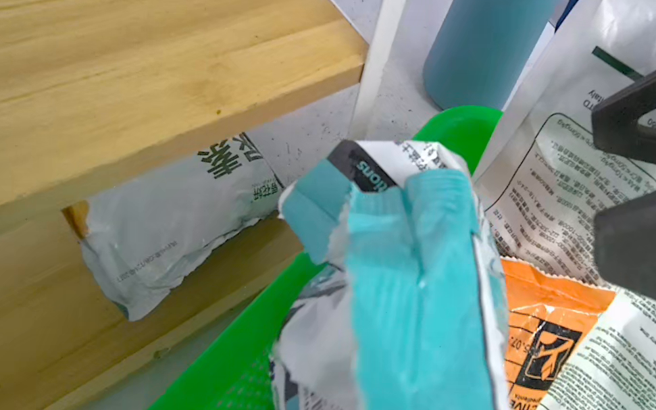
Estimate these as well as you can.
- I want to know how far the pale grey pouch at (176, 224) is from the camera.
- 30.5 centimetres
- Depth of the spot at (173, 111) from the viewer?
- 16.6 centimetres
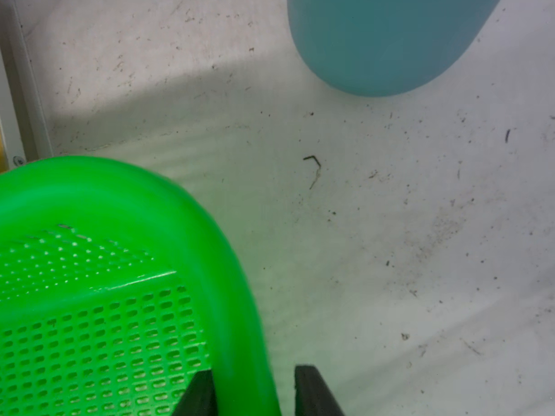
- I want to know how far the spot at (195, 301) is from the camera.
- 8.5 centimetres
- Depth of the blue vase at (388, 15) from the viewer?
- 11.6 centimetres
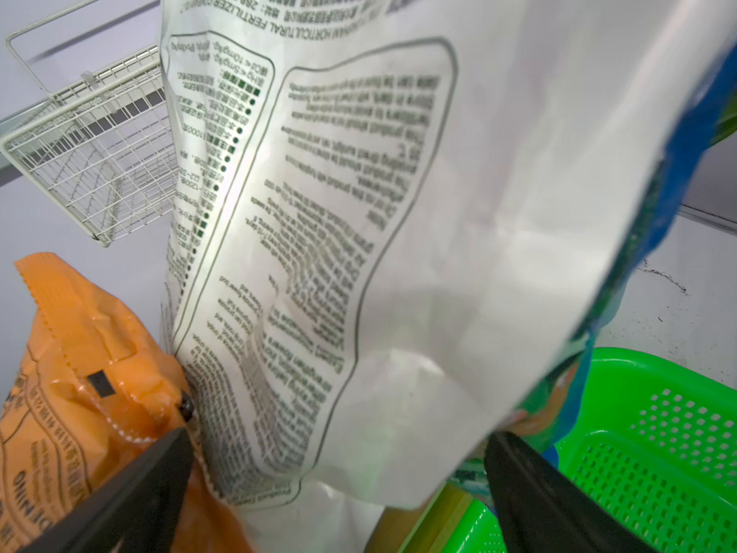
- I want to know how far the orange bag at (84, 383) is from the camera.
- 9.0 centimetres
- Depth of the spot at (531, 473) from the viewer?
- 8.2 centimetres
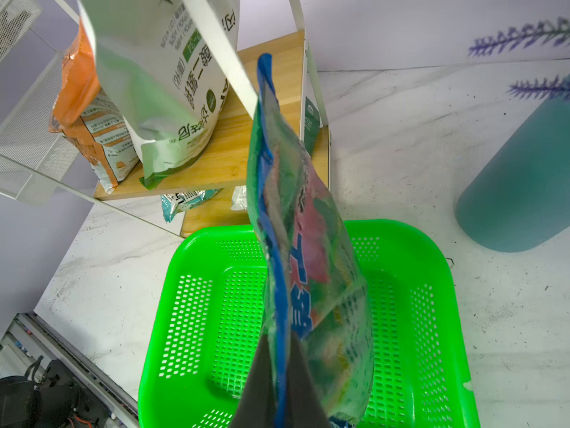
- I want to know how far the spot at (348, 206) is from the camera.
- 42.2 centimetres
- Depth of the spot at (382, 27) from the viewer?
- 43.5 centimetres
